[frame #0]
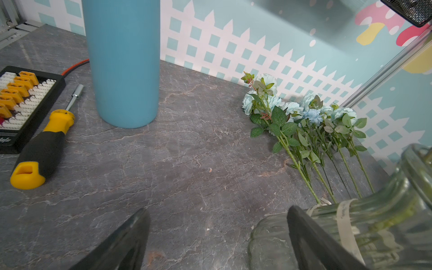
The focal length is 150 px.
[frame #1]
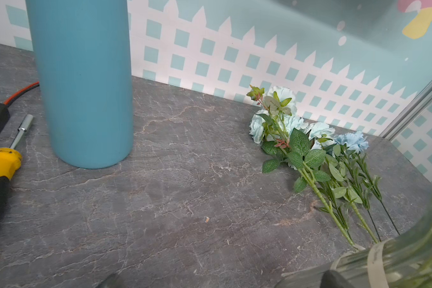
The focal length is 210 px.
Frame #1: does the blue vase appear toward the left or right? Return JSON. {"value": "left"}
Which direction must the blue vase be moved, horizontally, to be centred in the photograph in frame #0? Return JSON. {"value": "right"}
